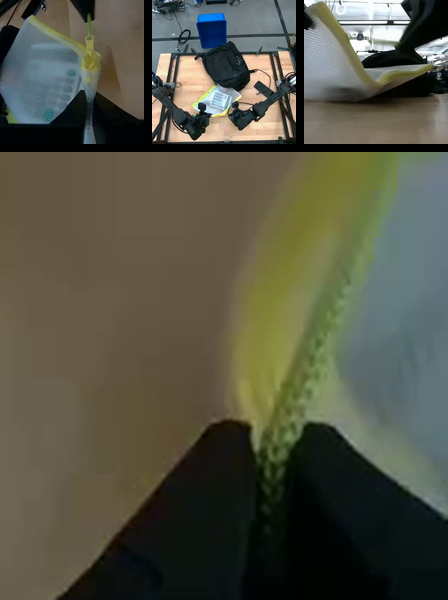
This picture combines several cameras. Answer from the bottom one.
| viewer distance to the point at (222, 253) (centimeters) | 20.2 |
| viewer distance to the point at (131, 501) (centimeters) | 17.9 |
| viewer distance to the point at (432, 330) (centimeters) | 22.5 |
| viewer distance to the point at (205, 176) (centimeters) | 20.6 |
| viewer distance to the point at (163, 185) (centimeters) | 20.0 |
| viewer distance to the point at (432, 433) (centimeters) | 21.7 |
